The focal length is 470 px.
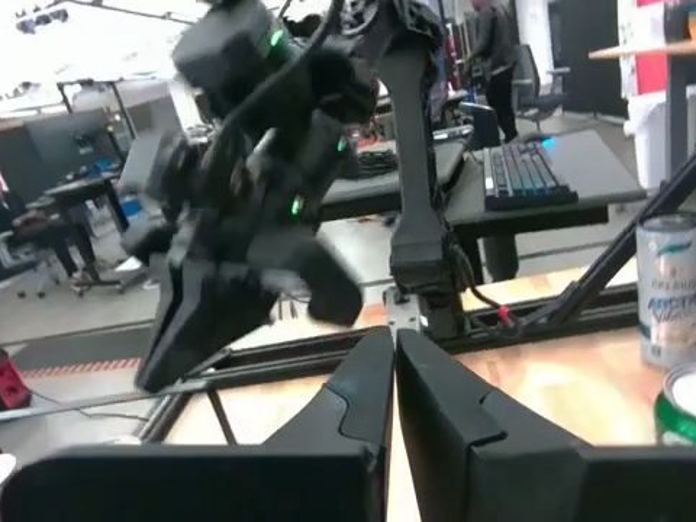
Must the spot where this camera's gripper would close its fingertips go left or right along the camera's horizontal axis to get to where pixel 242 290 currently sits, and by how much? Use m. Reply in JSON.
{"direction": "left", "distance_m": 0.069}

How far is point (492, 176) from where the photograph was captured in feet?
3.193

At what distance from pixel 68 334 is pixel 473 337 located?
3.491m

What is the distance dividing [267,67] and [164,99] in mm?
4727

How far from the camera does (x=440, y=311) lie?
1.925ft

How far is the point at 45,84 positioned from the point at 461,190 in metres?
4.899

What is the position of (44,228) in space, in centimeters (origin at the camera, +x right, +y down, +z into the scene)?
(-248.8, -26.8, 383.4)

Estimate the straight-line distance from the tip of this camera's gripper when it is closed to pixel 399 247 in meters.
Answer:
0.447

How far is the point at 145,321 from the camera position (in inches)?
126.47

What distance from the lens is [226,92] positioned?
0.875 ft

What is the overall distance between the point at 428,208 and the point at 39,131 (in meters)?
4.050

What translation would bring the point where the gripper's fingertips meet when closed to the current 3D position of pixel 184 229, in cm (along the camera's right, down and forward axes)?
(-10.7, -3.8, 16.8)

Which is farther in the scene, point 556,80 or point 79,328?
point 556,80

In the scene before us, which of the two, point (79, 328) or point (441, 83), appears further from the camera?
point (79, 328)

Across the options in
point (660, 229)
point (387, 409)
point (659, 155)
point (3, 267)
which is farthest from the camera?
point (3, 267)

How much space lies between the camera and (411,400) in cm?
8.6

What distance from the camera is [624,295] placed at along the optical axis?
0.580m

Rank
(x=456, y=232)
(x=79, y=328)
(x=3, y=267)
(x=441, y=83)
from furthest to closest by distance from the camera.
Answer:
(x=3, y=267) > (x=79, y=328) > (x=456, y=232) > (x=441, y=83)

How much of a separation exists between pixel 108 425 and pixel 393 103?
222.9 cm

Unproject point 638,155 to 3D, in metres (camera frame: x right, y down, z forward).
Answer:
(2.003, -0.725, 3.205)

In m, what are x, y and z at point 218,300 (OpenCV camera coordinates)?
(-0.073, 0.022, 0.265)

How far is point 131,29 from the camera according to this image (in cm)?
463.0

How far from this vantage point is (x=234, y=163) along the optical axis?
0.262 m

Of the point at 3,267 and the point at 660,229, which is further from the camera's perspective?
the point at 3,267

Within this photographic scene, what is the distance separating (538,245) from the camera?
8.940 ft

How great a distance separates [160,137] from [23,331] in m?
4.135

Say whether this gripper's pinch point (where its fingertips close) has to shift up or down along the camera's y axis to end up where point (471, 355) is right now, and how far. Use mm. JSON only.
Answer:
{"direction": "down", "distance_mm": 98}
